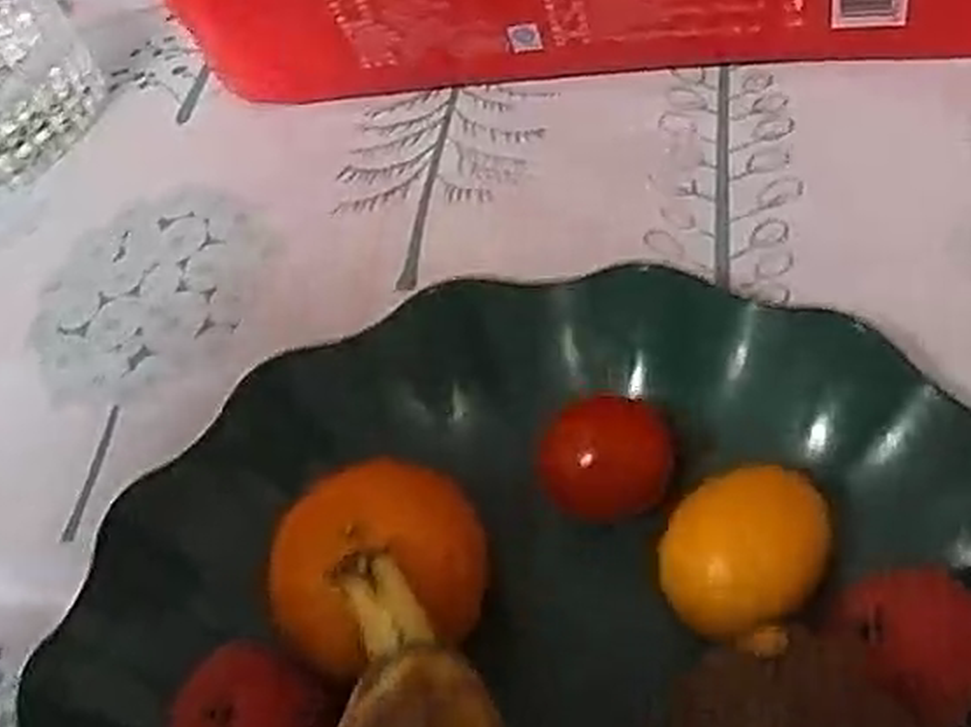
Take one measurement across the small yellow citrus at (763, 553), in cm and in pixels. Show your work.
Real size: about 3.4 cm
Opposite edges: (656, 553), (830, 553)
Apparent size = 830 - 656 = 174 px
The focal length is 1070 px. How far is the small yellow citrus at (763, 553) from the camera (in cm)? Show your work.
Distance = focal length * real size / apparent size = 1070 * 3.4 / 174 = 20.9 cm
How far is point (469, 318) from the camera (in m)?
0.243
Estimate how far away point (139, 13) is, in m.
0.380
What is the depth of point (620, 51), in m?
0.292
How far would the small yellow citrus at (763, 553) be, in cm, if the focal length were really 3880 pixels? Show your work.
Distance = focal length * real size / apparent size = 3880 * 3.4 / 174 = 75.8 cm
